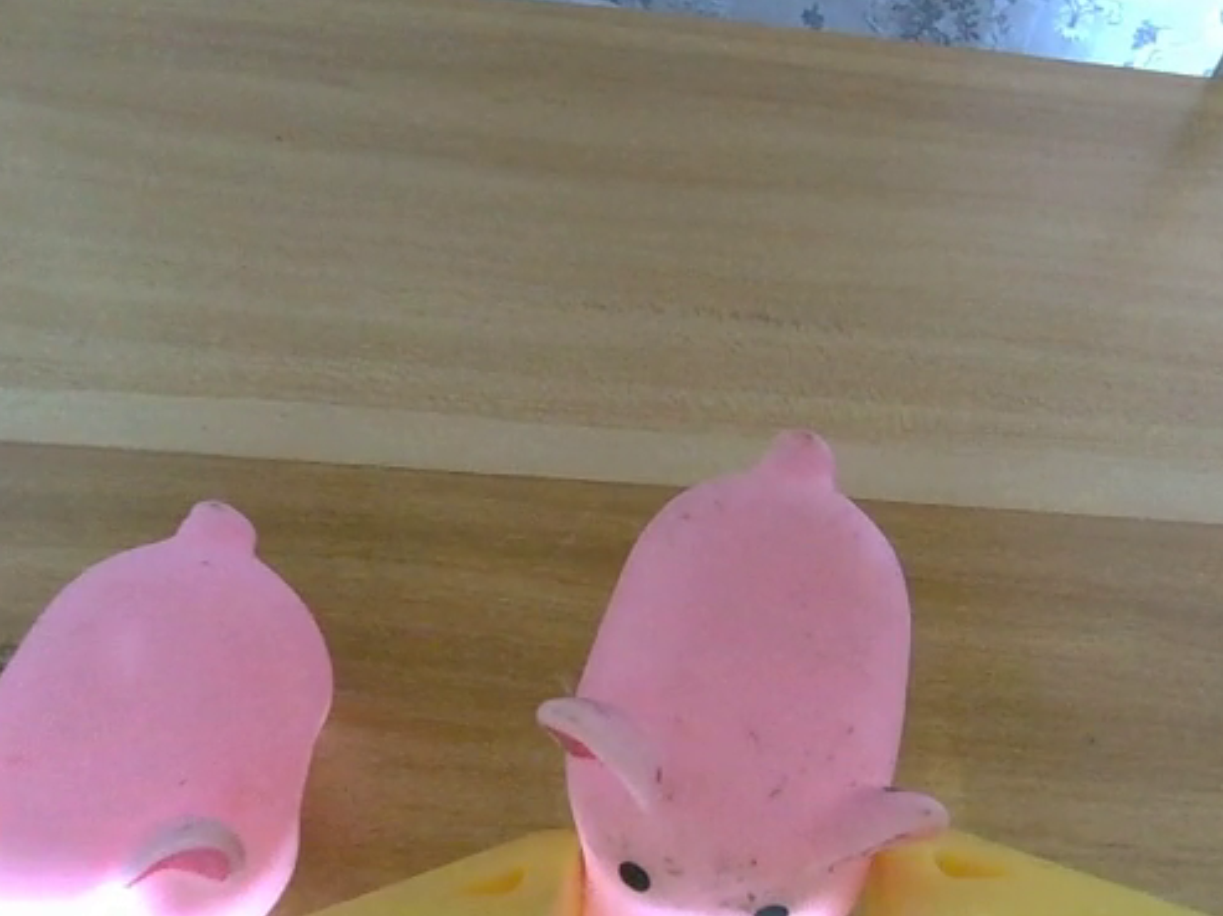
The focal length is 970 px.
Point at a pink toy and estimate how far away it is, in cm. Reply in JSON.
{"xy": [730, 728], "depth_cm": 8.0}
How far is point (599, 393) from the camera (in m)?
0.145
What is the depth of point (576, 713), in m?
0.077
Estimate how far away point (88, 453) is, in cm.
13.0
